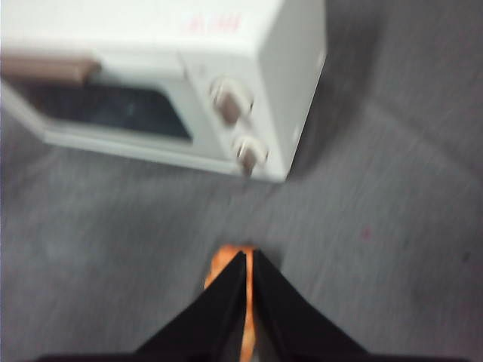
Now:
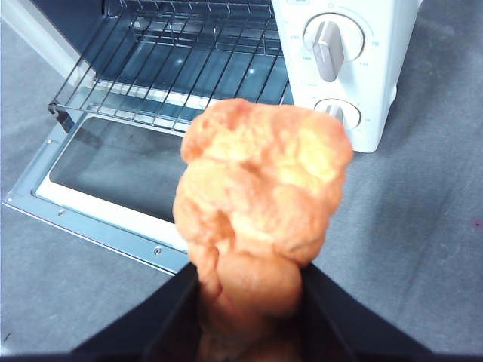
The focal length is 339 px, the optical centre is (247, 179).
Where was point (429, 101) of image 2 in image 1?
[331, 140]
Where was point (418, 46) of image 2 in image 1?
[325, 98]
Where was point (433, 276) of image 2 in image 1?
[331, 277]
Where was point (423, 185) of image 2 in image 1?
[325, 206]
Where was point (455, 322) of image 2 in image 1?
[348, 313]
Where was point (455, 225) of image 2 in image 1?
[349, 235]
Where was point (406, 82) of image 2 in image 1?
[315, 126]
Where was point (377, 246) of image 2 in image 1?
[290, 256]
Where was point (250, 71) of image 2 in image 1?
hidden
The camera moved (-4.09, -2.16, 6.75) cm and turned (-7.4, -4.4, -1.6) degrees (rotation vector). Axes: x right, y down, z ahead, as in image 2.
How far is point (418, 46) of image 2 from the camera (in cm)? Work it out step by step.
Match in image 1: (325, 98)
Lens distortion: small
Without the rotation = (325, 98) rotated by (7.4, 4.4, 1.6) degrees = (360, 50)
Parallax in x = 360 - 418 = -58 px
Pixels from centre = 360 - 247 = 113 px
Depth = (focal length × move right - pixels from centre × move ahead) / parallax = (339 × (-4.09) - 113 × 6.75) / (-58) = (-1386.51 - 762.75) / (-58) = -2149.26 / (-58) = 37.1 cm
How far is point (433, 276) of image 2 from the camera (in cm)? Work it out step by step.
Match in image 1: (331, 277)
Lens distortion: small
Without the rotation = (331, 277) rotated by (7.4, 4.4, 1.6) degrees = (354, 235)
Parallax in x = 354 - 433 = -79 px
Pixels from centre = 354 - 247 = 107 px
Depth = (focal length × move right - pixels from centre × move ahead) / parallax = (339 × (-4.09) - 107 × 6.75) / (-79) = (-1386.51 - 722.25) / (-79) = -2108.76 / (-79) = 26.7 cm
